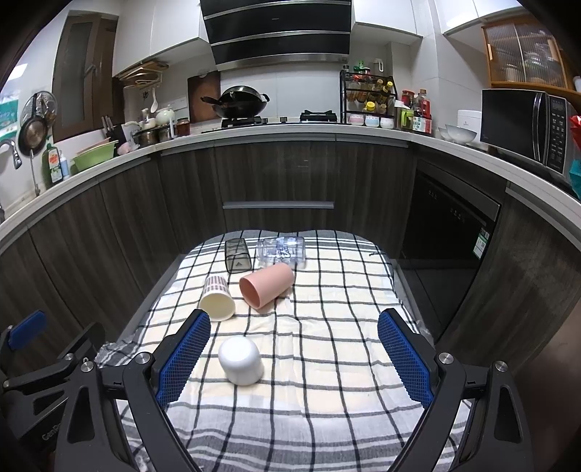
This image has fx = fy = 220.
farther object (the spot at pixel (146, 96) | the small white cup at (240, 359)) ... spot at pixel (146, 96)
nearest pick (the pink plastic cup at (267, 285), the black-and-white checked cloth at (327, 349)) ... black-and-white checked cloth
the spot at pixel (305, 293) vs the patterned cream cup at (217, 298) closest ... patterned cream cup at (217, 298)
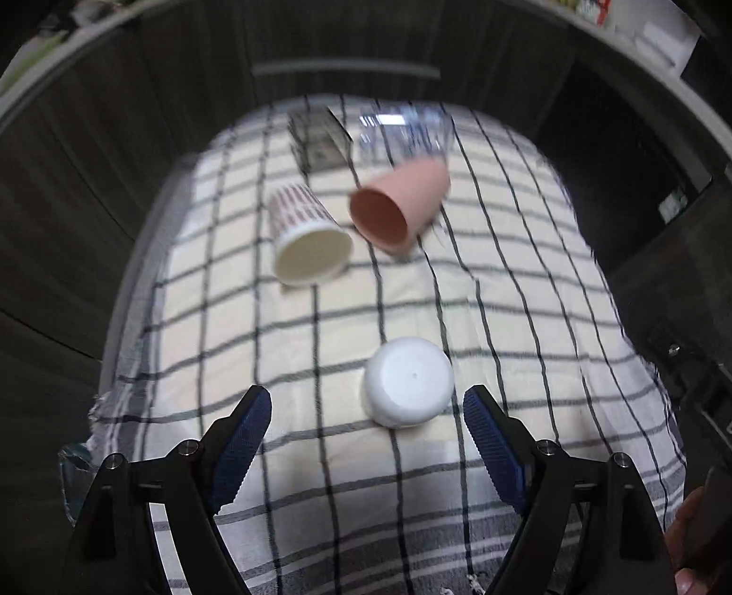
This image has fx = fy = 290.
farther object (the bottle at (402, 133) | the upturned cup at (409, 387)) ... bottle
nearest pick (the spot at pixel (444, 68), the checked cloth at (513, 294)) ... checked cloth at (513, 294)
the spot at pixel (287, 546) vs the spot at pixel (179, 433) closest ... spot at pixel (287, 546)
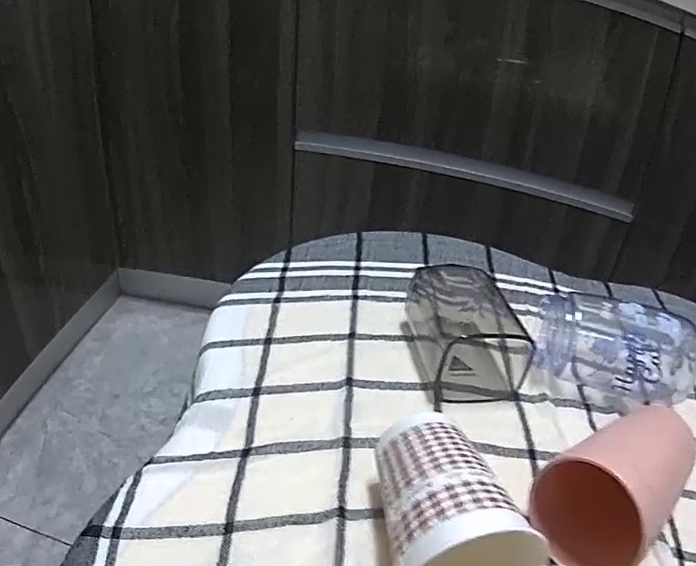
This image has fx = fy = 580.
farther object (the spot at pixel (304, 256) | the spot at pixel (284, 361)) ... spot at pixel (304, 256)
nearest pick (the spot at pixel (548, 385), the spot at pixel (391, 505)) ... spot at pixel (391, 505)
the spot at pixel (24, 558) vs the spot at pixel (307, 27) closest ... spot at pixel (24, 558)
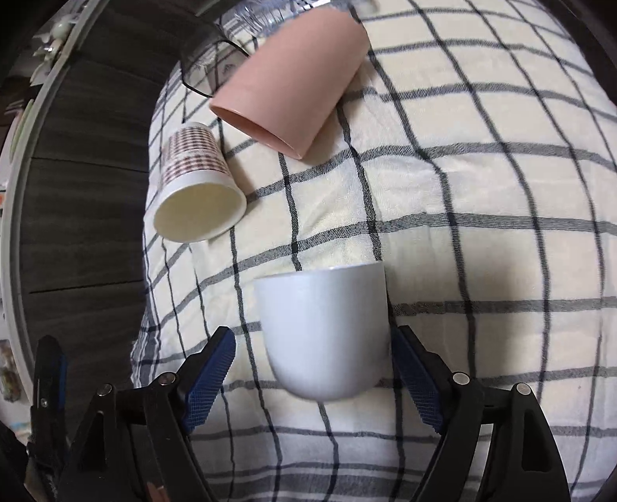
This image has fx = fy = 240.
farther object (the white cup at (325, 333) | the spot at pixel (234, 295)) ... spot at pixel (234, 295)
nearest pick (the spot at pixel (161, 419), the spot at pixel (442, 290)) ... spot at pixel (161, 419)
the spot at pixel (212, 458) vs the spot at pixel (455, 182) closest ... spot at pixel (455, 182)
